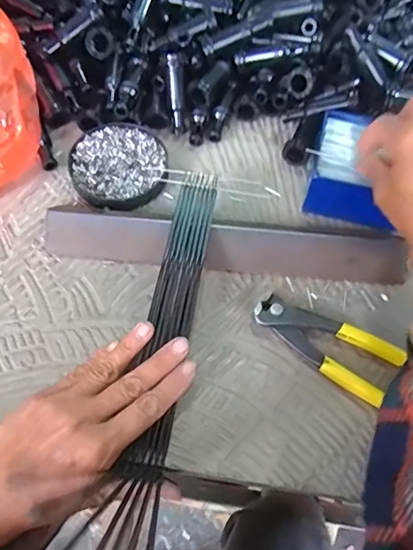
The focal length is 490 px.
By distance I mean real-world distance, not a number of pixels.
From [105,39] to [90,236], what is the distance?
0.187 m

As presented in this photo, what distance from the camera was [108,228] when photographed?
1.251ft

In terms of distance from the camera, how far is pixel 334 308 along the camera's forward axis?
1.239ft

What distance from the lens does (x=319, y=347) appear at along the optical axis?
362 millimetres

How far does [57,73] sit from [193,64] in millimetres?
124

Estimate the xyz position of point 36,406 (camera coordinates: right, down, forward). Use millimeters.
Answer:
(-107, 83, 303)

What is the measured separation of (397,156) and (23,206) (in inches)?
11.60

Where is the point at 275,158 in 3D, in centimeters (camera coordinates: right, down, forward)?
(6.4, -10.6, 45.1)

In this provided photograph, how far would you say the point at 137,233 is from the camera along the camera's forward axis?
37.9 centimetres

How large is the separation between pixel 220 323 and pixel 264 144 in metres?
0.188

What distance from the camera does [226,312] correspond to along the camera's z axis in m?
0.371

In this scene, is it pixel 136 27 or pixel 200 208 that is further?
pixel 136 27

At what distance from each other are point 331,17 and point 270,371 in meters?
0.350

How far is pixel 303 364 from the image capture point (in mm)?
352

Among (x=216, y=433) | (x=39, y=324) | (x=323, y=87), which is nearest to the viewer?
(x=216, y=433)

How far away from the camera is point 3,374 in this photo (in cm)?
34.2

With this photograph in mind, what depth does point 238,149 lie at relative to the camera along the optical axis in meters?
0.456

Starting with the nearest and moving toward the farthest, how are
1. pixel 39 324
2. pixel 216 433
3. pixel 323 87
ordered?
pixel 216 433, pixel 39 324, pixel 323 87

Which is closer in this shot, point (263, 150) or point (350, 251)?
point (350, 251)

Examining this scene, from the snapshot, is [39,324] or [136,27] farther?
[136,27]

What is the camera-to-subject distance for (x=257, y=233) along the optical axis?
0.377 m

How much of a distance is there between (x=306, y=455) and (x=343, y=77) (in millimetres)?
320

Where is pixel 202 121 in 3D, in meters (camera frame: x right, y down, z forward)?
(-0.004, -0.141, 0.453)
